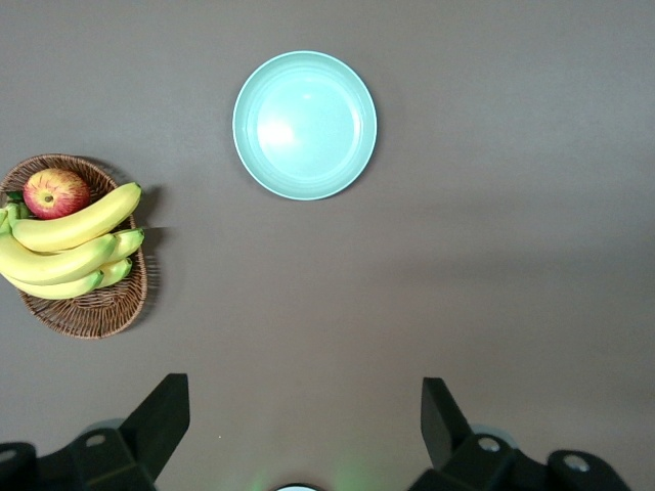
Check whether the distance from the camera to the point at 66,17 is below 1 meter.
yes

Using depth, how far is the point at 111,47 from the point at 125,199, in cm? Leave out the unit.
21.7

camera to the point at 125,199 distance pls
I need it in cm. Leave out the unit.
53.2

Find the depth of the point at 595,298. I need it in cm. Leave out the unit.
61.8

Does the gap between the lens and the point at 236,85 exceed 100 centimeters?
no

